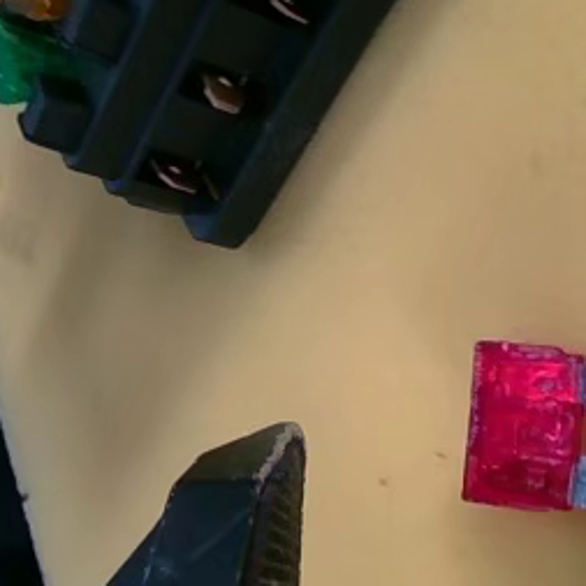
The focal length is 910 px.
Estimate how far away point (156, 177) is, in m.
0.140
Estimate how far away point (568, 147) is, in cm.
10.4
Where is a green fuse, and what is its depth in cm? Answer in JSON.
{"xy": [19, 56], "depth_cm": 13.4}
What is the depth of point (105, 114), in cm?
13.1
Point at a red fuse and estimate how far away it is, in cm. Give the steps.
Position in the image: (533, 394)
Opposite edges: (544, 508), (558, 349)
Span in pixels = √((558 - 544)² + (508 - 349)²) = 160 px
True span ≈ 1.7 cm
Distance from the camera = focal length · true span / span in pixels = 910 · 1.7 / 160 = 9.7 cm
